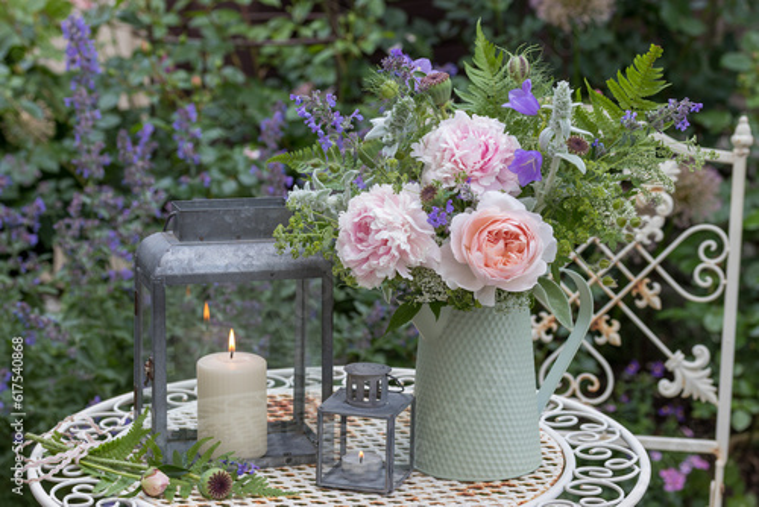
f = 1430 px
<question>Estimate the true distance between the spot at (601, 119) and the mint green pitcher vase at (483, 390).</question>
<answer>0.29 m</answer>
<question>is the mint green pitcher vase at (483, 390) further away than 3 m from cam</question>
<answer>No</answer>
<question>depth from camera for the bouquet of flowers at (477, 176)</question>
<answer>1.33 m</answer>
<question>Estimate the real-world distance between the bouquet of flowers at (477, 176) and the large zinc lantern at (228, 328).</question>
<answer>0.31 m</answer>
